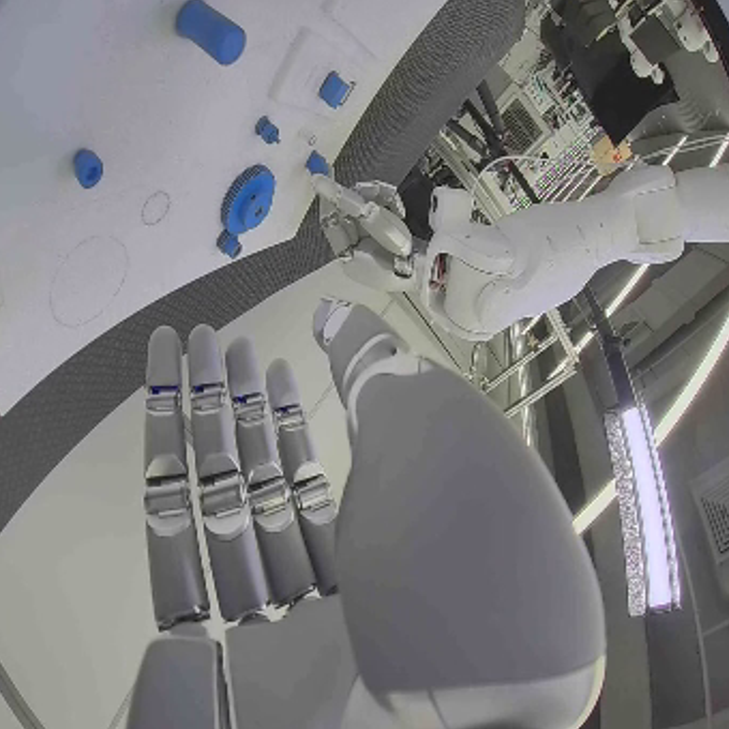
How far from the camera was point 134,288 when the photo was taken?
0.216m

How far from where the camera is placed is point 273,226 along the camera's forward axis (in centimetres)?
38.3

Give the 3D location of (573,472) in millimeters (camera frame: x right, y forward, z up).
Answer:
(1927, 2166, -735)

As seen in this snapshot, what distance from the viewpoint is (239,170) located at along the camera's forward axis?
0.243 metres

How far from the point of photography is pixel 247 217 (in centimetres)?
27.4

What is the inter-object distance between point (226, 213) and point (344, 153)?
21.1cm

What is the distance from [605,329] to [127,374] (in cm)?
97.1

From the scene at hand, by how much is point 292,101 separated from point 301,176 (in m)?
0.123

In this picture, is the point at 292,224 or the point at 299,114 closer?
the point at 299,114

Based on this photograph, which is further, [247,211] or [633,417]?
[633,417]

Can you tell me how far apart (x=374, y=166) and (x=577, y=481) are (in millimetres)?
2721

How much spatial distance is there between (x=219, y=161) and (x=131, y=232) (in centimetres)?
8.5

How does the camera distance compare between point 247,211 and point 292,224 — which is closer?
point 247,211

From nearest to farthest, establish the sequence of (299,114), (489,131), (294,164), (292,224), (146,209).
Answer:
(146,209), (299,114), (294,164), (292,224), (489,131)

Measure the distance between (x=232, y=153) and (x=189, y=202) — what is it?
50 millimetres

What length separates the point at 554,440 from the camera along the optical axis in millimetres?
2406

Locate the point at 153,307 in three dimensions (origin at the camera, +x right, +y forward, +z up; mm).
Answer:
(-226, 267, 56)

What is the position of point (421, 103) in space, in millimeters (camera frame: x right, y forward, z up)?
(94, 439, 370)

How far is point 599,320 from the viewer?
2.002 feet

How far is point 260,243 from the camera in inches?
15.27

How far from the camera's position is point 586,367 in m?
2.443

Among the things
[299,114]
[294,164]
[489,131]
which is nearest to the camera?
[299,114]

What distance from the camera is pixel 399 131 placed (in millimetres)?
474
